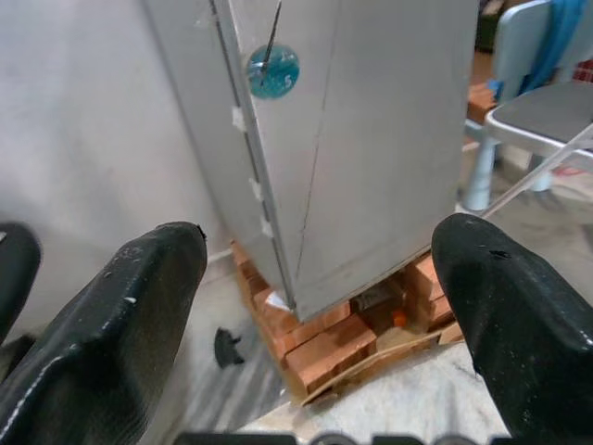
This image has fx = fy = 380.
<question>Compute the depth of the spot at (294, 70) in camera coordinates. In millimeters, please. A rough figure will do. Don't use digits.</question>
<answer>five hundred twenty-seven millimetres</answer>
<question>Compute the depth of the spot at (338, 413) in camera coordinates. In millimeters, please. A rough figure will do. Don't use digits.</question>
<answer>eight hundred fifty-six millimetres</answer>
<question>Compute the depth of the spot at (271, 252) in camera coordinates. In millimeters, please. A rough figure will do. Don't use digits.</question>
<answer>seven hundred seventy-two millimetres</answer>
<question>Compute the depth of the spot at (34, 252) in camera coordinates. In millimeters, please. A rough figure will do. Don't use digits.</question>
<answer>seven hundred sixty-one millimetres</answer>
